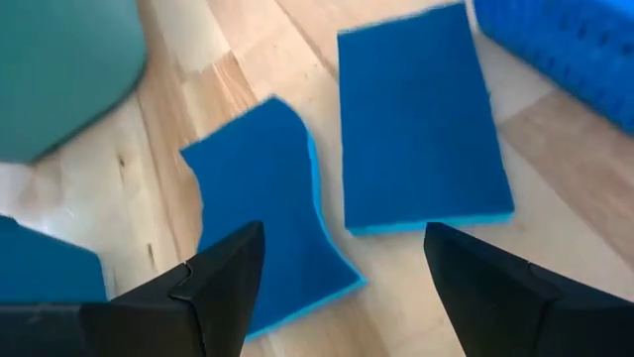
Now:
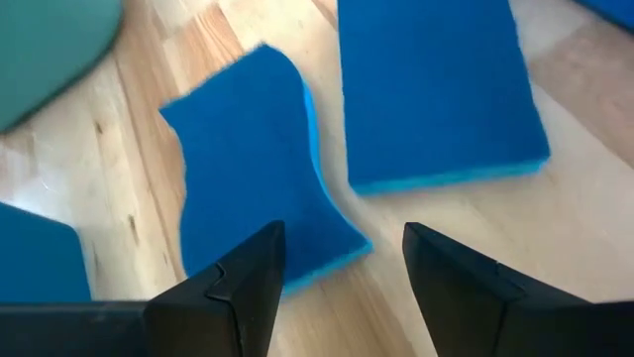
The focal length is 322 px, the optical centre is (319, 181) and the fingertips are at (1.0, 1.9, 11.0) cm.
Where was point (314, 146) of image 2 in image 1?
[316, 190]
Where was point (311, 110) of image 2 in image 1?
[314, 157]
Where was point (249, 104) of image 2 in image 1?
[259, 151]
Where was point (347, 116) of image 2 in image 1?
[344, 161]
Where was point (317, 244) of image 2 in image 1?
[315, 278]
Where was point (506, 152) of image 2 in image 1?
[479, 205]
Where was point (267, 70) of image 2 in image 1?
[276, 120]
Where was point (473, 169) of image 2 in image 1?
[451, 215]
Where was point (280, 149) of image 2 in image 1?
[286, 193]
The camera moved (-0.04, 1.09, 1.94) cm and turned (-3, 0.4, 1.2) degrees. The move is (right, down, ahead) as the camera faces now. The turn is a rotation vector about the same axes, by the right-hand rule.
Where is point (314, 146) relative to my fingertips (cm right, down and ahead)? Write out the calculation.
Match in image 1: (316, 190)
Lens distortion: small
With the camera's turn undone = (316, 190) rotated by (3, -0.4, -1.2) degrees = (314, 173)
Shift in y = 173 - 146 = 27 px
Pixels from centre = 173 - 181 = -8 px
Depth = (focal length × move down - pixels from centre × move ahead) / shift = (322 × 1.09 - (-8) × 1.94) / 27 = (350.98 - (-15.52)) / 27 = 366.5 / 27 = 13.6 cm
Right of the camera = (x - centre x) × depth / focal length = (314 - 319) × 13.6 / 322 = -0.2 cm
Down from the camera = (y - centre y) × depth / focal length = (146 - 181) × 13.6 / 322 = -1.5 cm
From the fingertips = (right, down, depth) - fingertips = (-0.2, -1.5, 13.6) - (1.0, 1.9, 11.0) = (-1.2, -3.4, 2.6) cm
If I closed now, would that point be between the fingertips? no
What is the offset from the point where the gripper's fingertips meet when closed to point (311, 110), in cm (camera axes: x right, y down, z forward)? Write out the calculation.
Match in image 1: (314, 157)
Lens distortion: small
With the camera's turn undone = (314, 157) rotated by (3, -0.4, -1.2) degrees = (311, 140)
Shift in y = 140 - 110 = 30 px
Pixels from centre = 140 - 181 = -41 px
Depth = (focal length × move down - pixels from centre × move ahead) / shift = (322 × 1.09 - (-41) × 1.94) / 30 = (350.98 - (-79.54)) / 30 = 430.52 / 30 = 14.4 cm
Right of the camera = (x - centre x) × depth / focal length = (311 - 319) × 14.4 / 322 = -0.4 cm
Down from the camera = (y - centre y) × depth / focal length = (110 - 181) × 14.4 / 322 = -3.2 cm
From the fingertips = (right, down, depth) - fingertips = (-0.4, -3.2, 14.4) - (1.0, 1.9, 11.0) = (-1.4, -5.1, 3.4) cm
If I closed now, would that point be between the fingertips? no
